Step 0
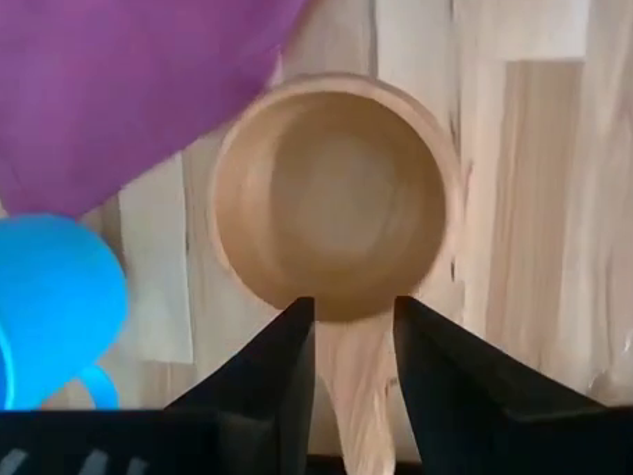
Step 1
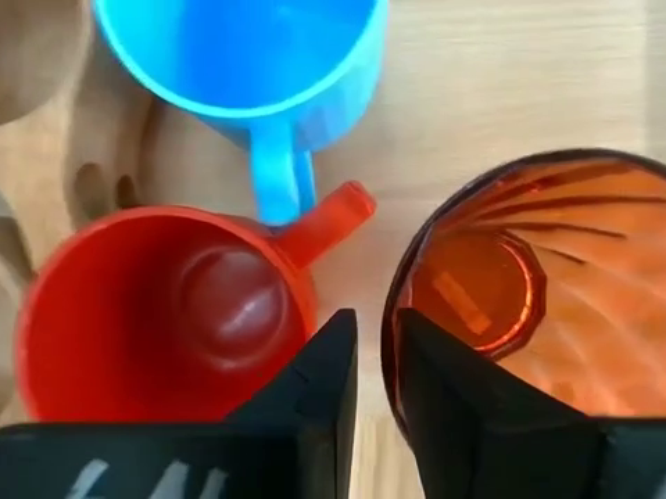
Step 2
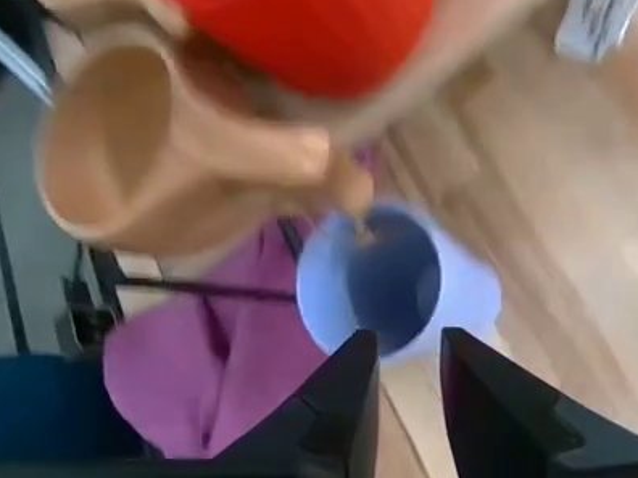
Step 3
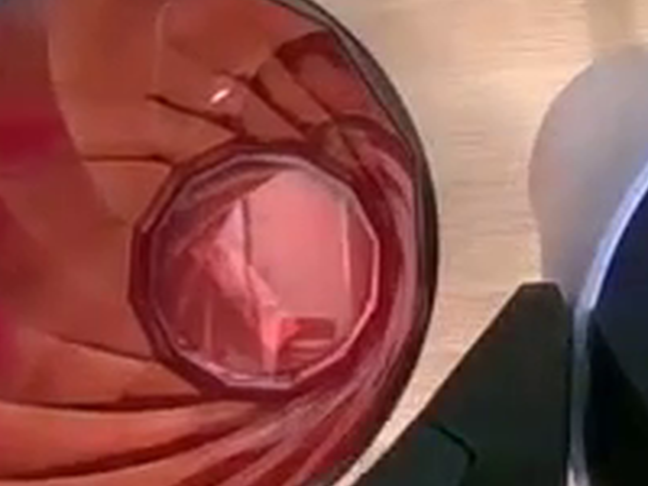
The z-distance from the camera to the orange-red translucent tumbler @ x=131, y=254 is 26.0 cm.
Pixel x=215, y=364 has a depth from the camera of 26.7 cm.
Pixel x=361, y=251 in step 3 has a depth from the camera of 26.8 cm.
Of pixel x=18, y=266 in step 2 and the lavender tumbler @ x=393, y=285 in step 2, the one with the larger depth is pixel x=18, y=266 in step 2.
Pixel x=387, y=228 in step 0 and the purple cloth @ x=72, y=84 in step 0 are 16.6 cm apart.
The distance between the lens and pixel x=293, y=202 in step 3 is 27.0 cm.
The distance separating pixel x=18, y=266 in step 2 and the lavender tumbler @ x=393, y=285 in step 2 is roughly 214.5 cm.
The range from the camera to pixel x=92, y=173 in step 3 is 23.1 cm.
